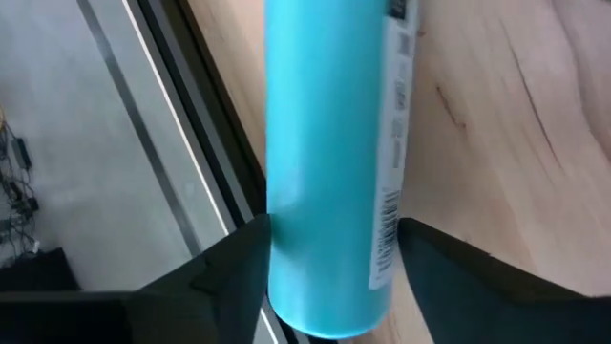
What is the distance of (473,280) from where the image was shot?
0.07m

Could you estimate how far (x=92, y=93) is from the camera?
149.2 cm

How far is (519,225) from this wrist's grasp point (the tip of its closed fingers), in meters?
0.07

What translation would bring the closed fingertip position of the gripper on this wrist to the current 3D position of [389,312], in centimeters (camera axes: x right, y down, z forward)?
(2.7, 4.4, 3.0)

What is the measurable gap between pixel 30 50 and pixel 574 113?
2.27 m

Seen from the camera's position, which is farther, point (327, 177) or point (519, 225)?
point (519, 225)

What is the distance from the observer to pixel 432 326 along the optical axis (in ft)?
0.28

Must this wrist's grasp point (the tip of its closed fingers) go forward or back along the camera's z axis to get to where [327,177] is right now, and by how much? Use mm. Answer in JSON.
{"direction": "back", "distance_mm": 21}

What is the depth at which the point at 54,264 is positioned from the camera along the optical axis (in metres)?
1.87

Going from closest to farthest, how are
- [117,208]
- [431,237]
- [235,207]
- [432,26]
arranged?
[431,237]
[432,26]
[235,207]
[117,208]

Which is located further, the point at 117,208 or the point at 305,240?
the point at 117,208

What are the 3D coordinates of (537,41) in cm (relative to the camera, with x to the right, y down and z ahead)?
(7.4, -4.3, 9.8)

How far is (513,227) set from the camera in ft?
0.37

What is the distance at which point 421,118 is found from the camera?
0.12 meters

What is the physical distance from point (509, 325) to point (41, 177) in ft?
8.01

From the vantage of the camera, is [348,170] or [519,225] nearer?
[348,170]

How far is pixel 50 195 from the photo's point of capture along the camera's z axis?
1855 millimetres

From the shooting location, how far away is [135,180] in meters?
1.50

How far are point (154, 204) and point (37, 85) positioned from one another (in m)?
0.98

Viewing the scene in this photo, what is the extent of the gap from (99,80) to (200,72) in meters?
1.65

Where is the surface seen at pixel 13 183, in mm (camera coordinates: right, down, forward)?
(-1919, 59, 1996)

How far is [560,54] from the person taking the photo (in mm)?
96

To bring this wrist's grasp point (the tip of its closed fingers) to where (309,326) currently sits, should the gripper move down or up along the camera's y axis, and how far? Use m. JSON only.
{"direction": "down", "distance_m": 0.029}

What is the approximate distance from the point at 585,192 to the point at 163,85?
0.18m

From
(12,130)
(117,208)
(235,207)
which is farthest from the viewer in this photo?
(12,130)

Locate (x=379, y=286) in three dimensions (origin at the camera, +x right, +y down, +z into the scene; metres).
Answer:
(0.023, 0.036, 0.099)

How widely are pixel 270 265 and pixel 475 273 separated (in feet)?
0.21
